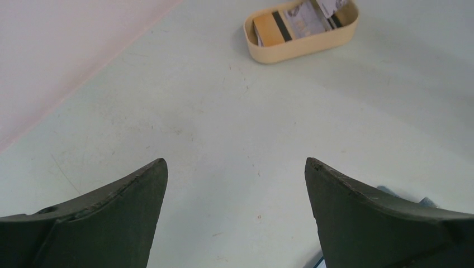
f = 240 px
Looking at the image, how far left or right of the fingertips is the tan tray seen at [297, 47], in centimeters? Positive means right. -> +9.9
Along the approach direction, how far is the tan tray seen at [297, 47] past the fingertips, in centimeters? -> 27.7
